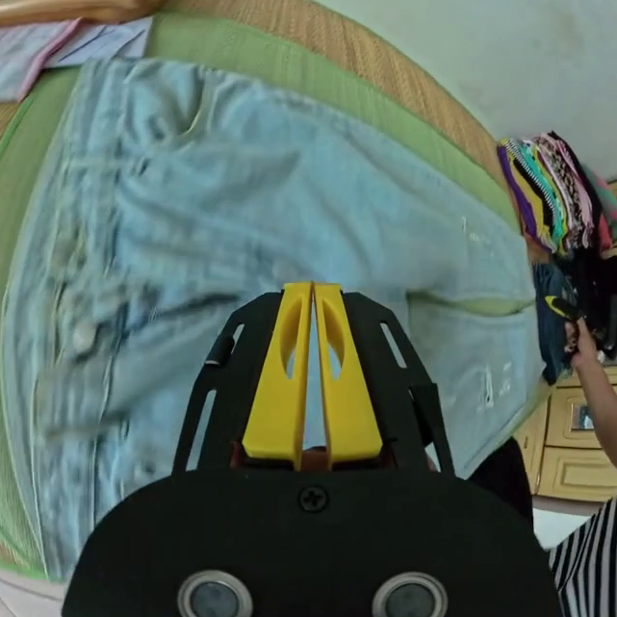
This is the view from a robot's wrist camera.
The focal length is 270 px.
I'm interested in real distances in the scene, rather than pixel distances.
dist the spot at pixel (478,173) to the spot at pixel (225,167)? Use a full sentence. The Euclidean distance from the spot at pixel (478,173) to the spot at pixel (225,167) measures 0.728 metres.
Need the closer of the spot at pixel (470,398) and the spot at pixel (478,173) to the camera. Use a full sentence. Of the spot at pixel (470,398) and the spot at pixel (478,173), the lower depth value goes to the spot at pixel (470,398).
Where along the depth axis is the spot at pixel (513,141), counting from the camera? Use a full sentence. The photo places the spot at pixel (513,141) at a depth of 0.754 metres.
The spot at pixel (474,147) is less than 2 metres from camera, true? yep
